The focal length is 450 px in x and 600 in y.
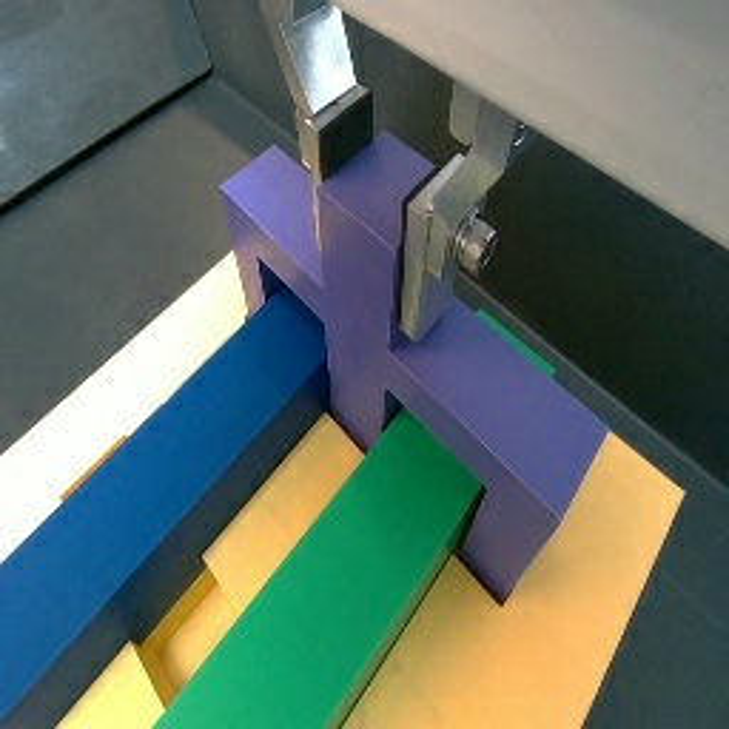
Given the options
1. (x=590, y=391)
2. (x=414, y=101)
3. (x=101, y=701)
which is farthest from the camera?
(x=414, y=101)

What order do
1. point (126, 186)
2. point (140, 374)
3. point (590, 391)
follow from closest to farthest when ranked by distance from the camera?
point (140, 374)
point (590, 391)
point (126, 186)

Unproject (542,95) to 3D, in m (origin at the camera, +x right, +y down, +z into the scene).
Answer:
(0.029, -0.032, 0.069)

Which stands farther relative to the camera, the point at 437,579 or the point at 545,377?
the point at 437,579

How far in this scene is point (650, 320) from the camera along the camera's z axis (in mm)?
234

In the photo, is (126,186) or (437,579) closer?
(437,579)

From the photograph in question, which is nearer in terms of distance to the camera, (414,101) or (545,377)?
(545,377)

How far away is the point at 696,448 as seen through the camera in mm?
241

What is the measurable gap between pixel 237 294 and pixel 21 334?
18.1 centimetres

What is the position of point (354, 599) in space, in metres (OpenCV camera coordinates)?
(-0.001, 0.058, 0.144)

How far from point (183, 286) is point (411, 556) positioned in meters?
0.238

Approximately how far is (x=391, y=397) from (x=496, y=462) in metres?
0.051

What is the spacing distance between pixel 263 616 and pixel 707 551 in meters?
0.224

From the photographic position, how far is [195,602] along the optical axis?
0.191 meters

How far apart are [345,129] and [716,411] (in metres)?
0.222

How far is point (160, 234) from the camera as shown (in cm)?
34.3

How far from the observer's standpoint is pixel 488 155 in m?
0.110

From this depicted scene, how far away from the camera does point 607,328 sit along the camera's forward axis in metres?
0.252

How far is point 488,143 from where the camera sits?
0.109 metres

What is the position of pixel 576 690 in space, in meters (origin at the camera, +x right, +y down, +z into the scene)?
(0.077, 0.085, 0.153)

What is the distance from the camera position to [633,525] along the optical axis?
6.98 inches

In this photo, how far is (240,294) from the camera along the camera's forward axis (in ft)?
0.785
